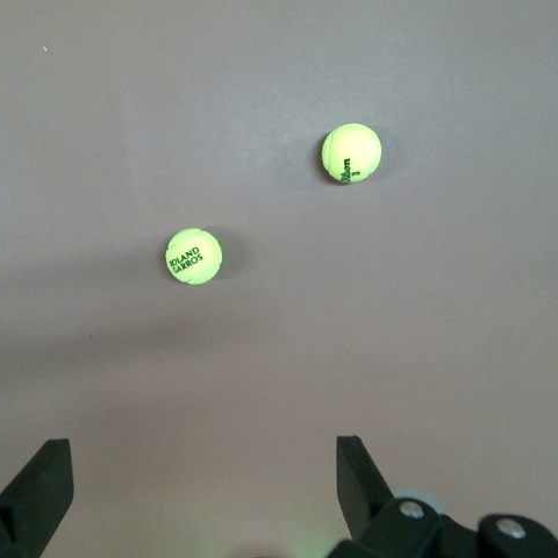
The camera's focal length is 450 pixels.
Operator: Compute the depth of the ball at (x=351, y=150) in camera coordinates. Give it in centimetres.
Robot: about 50.6 centimetres
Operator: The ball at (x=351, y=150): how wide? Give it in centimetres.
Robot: about 6.5 centimetres
